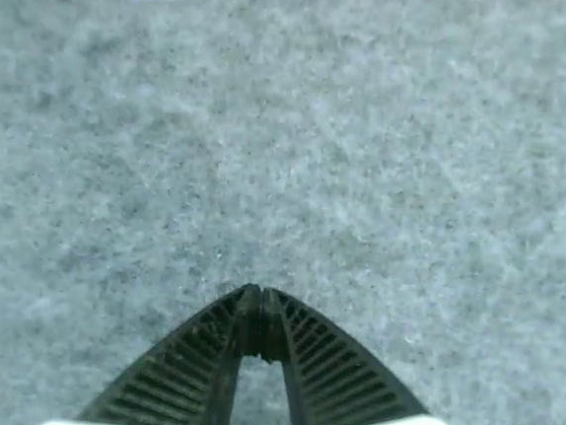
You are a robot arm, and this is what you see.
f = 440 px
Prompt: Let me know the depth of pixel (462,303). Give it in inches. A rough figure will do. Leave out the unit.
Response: 5

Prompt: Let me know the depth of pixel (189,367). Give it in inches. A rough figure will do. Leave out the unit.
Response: 4

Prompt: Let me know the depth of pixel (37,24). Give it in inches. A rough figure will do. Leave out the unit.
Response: 6

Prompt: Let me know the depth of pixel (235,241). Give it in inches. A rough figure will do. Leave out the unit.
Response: 6

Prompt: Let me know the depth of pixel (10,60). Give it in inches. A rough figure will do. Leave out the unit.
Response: 6

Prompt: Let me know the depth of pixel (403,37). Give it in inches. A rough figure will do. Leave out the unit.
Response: 6

